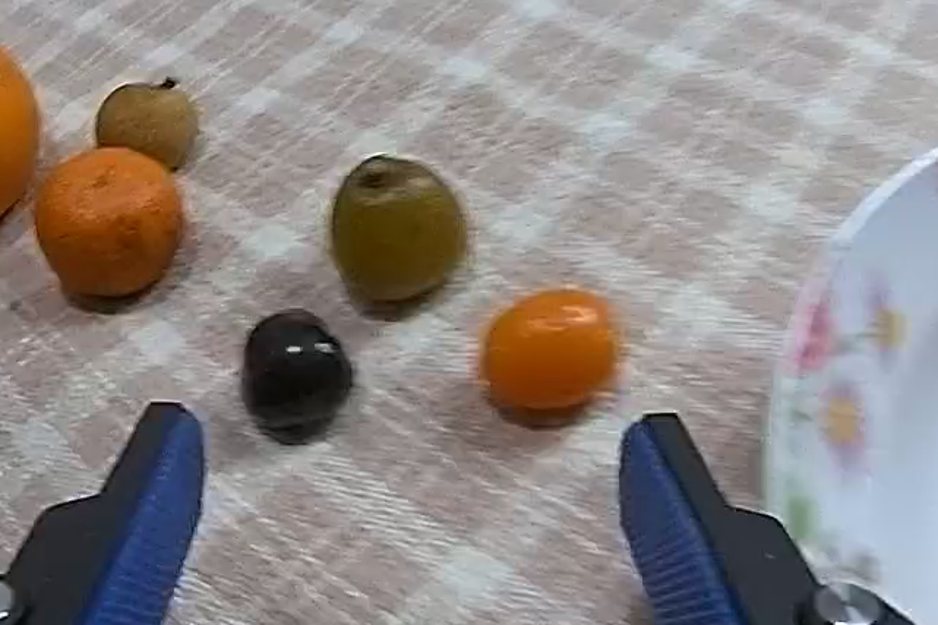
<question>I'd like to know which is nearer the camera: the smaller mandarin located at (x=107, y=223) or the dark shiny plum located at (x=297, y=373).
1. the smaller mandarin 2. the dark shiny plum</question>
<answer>2.</answer>
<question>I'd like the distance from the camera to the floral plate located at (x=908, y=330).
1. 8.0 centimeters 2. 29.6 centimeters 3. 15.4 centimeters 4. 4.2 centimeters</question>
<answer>3.</answer>
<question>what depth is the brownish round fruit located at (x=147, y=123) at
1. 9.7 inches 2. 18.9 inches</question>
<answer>1.</answer>
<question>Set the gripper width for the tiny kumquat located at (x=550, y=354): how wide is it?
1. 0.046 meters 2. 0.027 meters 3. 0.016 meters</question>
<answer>2.</answer>
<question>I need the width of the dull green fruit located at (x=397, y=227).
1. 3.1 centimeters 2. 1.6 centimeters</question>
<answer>1.</answer>
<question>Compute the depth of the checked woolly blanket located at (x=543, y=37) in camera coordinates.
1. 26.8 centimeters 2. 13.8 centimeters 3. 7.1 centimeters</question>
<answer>1.</answer>
